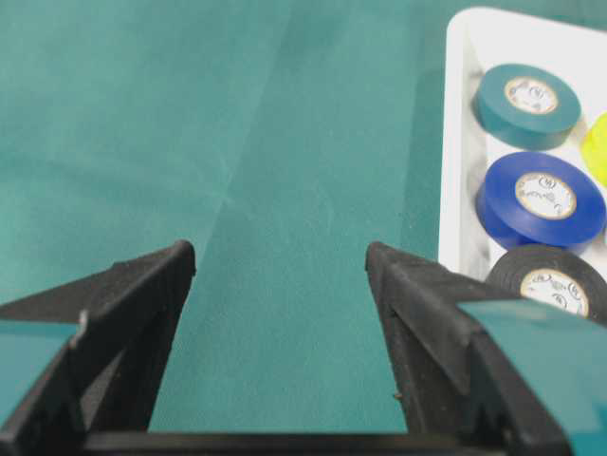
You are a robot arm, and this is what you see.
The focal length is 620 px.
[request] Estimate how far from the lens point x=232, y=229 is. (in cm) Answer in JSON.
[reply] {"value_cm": 36.4}
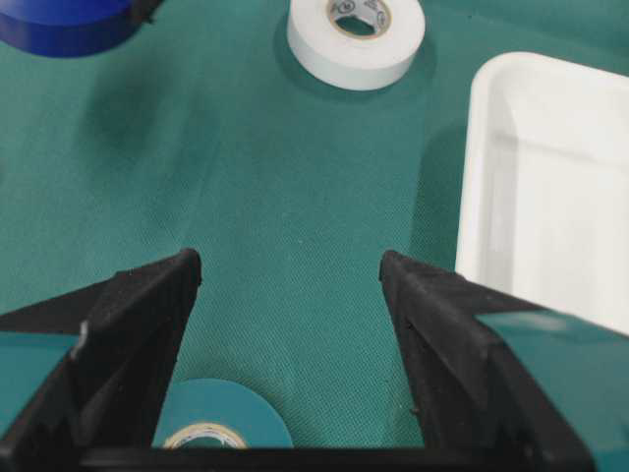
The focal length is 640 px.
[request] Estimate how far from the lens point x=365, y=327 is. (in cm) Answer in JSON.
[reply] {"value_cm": 29.7}
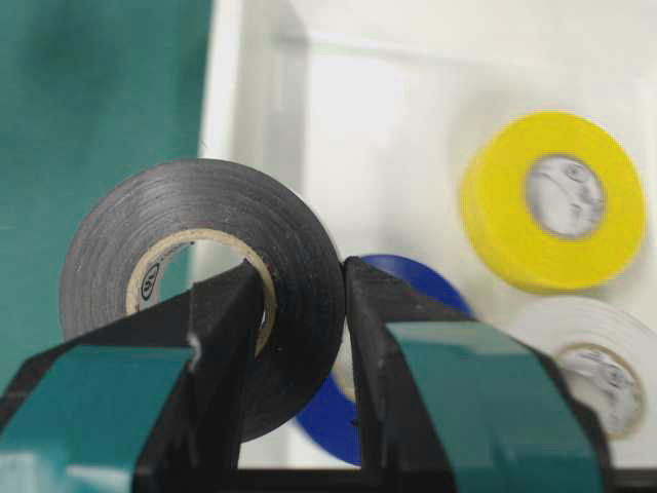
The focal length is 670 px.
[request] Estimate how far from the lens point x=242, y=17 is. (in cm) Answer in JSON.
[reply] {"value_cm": 23.6}
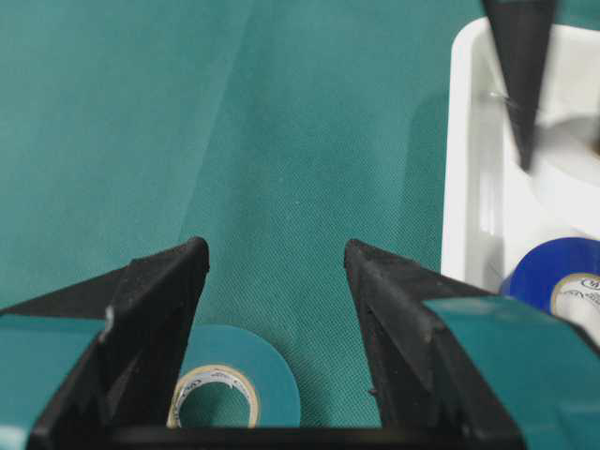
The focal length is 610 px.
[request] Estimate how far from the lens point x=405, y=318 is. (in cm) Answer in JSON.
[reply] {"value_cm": 9.4}
